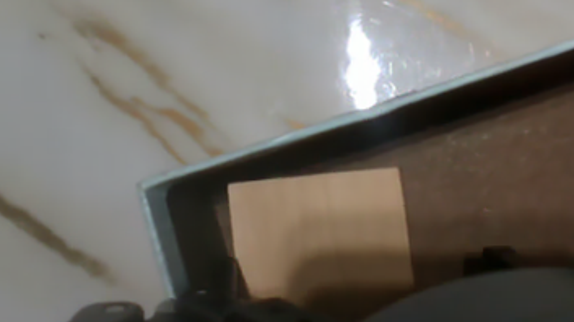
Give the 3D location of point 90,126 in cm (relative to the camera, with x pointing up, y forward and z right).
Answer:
(1.3, 26.5, -7.2)

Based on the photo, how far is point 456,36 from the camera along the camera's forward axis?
25.3cm

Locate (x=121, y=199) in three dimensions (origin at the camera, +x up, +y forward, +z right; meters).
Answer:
(-0.014, 0.263, -0.060)

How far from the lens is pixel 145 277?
262 mm

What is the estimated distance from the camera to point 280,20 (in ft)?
0.849

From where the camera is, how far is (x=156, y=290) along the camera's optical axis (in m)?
0.262

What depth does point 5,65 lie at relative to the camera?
26.8 cm

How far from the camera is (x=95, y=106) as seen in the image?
0.265 m

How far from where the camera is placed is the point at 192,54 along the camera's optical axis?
262 mm

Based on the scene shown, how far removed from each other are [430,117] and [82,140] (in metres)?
0.124

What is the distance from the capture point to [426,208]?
0.823 feet

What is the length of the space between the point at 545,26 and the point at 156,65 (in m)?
0.134

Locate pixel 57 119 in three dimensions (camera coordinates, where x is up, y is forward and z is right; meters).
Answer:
(0.015, 0.266, -0.084)

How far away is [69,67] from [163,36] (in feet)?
0.122

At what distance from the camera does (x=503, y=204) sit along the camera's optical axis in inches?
9.79

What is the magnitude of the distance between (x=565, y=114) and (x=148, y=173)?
142 mm

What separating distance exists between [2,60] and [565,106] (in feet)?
0.653

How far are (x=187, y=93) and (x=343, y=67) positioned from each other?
56 millimetres
